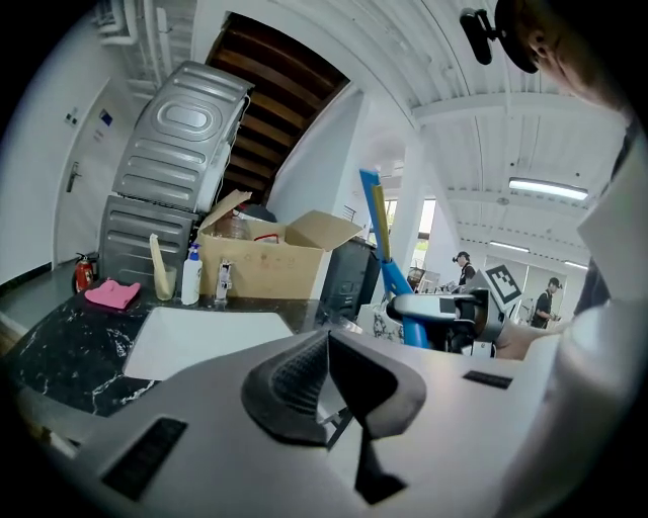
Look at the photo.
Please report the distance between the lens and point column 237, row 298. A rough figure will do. 0.6 m.
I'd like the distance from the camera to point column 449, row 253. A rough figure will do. 4.5 m.
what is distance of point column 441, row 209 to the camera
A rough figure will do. 2.8 m.
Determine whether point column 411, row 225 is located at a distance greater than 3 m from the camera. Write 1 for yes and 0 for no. 0
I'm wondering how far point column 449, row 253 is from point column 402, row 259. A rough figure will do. 4.7 m.
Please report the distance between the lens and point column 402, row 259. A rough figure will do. 1.4 m.
